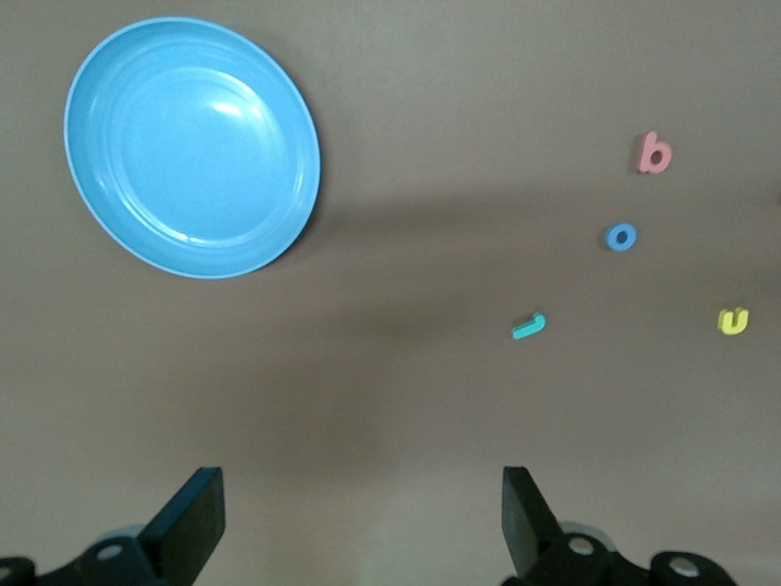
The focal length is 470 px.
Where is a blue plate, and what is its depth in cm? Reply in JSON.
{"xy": [193, 153], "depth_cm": 38.5}
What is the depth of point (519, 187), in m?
0.406
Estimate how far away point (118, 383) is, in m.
0.464
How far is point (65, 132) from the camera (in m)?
0.357
